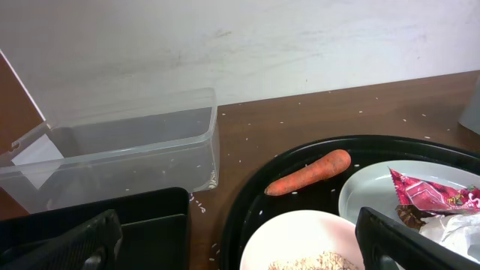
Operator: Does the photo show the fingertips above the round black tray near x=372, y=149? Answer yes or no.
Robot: no
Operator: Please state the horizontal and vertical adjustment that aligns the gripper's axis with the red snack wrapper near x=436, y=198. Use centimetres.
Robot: right 20.3 cm; down 9.6 cm
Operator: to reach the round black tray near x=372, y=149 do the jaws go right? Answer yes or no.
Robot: yes
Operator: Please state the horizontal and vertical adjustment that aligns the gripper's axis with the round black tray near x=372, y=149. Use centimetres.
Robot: right 20.5 cm; down 11.4 cm
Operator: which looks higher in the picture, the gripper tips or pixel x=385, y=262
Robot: the gripper tips
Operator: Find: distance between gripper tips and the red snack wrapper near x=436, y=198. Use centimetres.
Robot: 25.8 cm
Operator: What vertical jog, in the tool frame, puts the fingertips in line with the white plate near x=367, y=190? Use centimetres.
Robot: down 12.2 cm
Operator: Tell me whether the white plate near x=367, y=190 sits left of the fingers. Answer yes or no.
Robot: no
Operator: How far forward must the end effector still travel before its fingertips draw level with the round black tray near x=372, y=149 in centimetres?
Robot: 25.9 cm
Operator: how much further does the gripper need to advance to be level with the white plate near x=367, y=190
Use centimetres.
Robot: 17.1 cm
